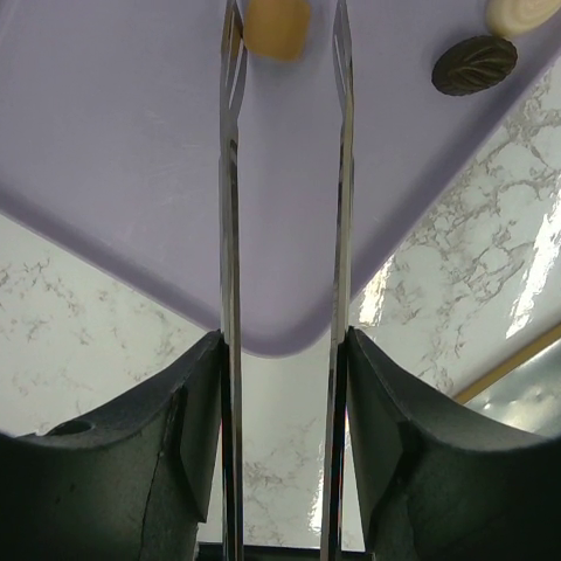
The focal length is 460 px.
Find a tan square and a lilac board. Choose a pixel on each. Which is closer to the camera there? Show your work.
Tan square: at (275, 28), depth ≈ 19.6 cm
Lilac board: at (77, 105), depth ≈ 21.9 cm
Depths: 19.6 < 21.9
Closer: tan square
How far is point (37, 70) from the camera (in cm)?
21.2
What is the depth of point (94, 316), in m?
0.269
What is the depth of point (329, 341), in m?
0.283
